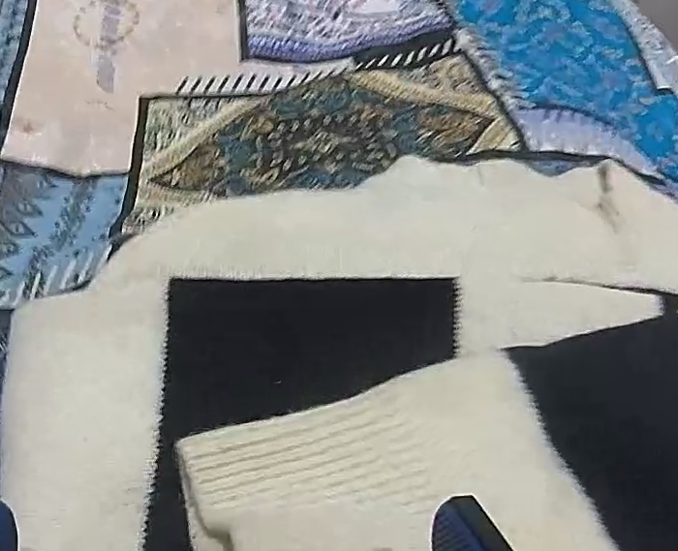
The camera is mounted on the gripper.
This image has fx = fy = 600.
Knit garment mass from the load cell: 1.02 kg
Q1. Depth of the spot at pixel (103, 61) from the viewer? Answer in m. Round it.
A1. Looking through the camera, the spot at pixel (103, 61) is about 0.41 m away.

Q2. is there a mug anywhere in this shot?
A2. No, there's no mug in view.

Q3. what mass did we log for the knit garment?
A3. The logged mass is 1.02 kg.

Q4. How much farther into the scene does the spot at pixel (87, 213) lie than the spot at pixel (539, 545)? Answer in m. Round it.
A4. The difference in camera distance, the spot at pixel (87, 213) minus the spot at pixel (539, 545), is 0.17 m.

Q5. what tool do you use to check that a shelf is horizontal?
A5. A spirit level

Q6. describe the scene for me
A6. A cream and black knitted garment is spread out in the foreground, with a ribbed end folded across it. Behind it is a patchwork-patterned fabric in blue, pale pink, tan and lilac. The dark tips of the gripper show at the bottom edge.

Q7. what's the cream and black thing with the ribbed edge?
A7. It looks like a knitted garment, probably a sweater, with the ribbing at a cuff.

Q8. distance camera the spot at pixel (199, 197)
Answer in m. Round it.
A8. Seen from the camera, the spot at pixel (199, 197) lies at a depth of 0.33 m.

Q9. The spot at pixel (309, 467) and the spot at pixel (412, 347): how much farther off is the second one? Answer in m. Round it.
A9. From the viewpoint, the spot at pixel (412, 347) is farther than the spot at pixel (309, 467) by approximately 0.04 m.

